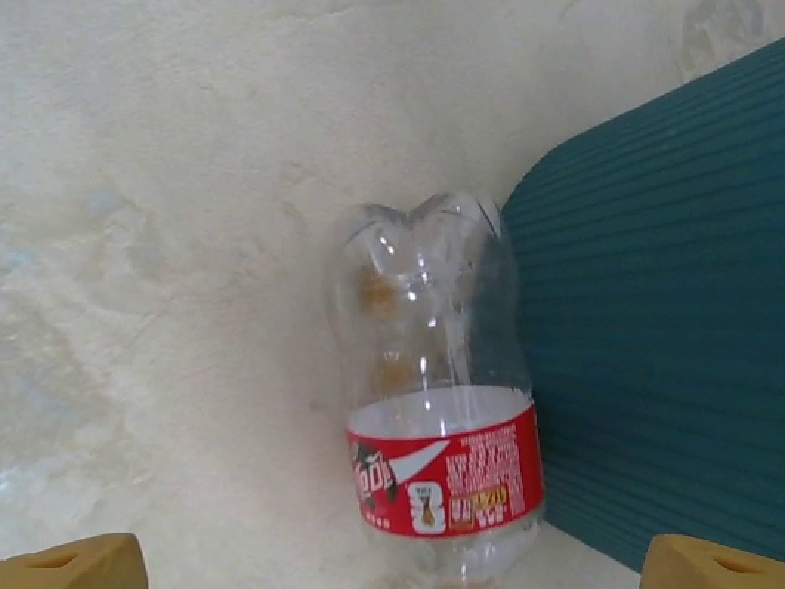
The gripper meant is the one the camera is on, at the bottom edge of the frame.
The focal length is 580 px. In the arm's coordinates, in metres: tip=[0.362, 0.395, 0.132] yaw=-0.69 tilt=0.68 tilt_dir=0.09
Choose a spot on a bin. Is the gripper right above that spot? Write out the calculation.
Bin: at (705, 296)
Spot straight below the gripper: (226, 450)
Gap right in the image: about 0.086 m
Gap up in the image: about 0.046 m
Image right, in the arm's axes = (cos(yaw), sin(yaw)) = (cos(-0.69), sin(-0.69)) = (0.771, -0.637)
Image up, in the arm's axes = (-sin(yaw), cos(yaw)) = (0.637, 0.771)
Move = gap right * image right + gap up * image up = 0.086 * (0.771, -0.637) + 0.046 * (0.637, 0.771) = (0.096, -0.019) m
Target = tip + move = (0.362, 0.395) + (0.096, -0.019) = (0.458, 0.376) m
Length of the move = sqrt(0.096^2 + (-0.019)^2) = 0.098 m
Lined up (within 0.02 m)? 0.098 >= 0.02, so no
